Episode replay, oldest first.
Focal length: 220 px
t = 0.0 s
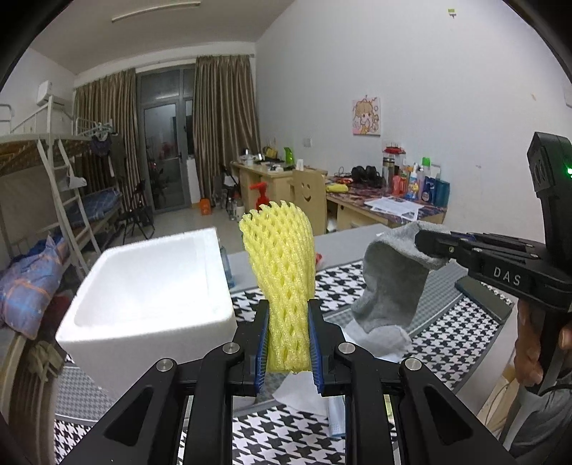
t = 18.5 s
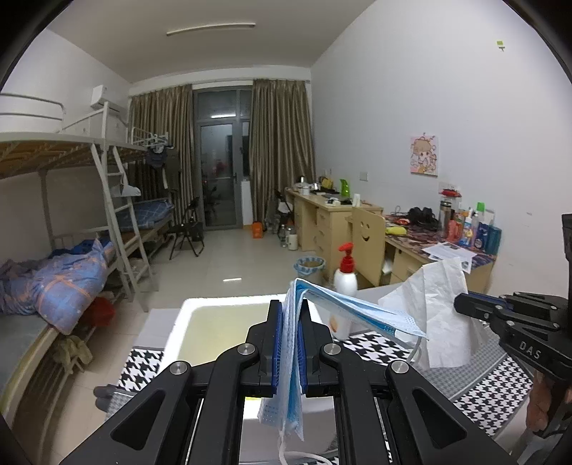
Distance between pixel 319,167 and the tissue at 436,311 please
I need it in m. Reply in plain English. That's roughly 3.63 metres.
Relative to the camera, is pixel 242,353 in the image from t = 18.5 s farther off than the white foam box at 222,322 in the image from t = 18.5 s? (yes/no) no
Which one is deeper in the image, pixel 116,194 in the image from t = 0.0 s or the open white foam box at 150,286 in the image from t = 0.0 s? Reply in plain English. Pixel 116,194 in the image from t = 0.0 s sits farther back.
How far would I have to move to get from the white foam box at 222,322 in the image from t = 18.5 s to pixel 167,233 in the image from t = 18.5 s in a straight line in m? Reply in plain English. The distance is about 3.09 metres.
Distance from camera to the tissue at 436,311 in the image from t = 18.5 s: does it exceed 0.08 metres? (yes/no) yes
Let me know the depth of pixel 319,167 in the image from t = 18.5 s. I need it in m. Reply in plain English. It's roughly 3.49 metres from the lens.
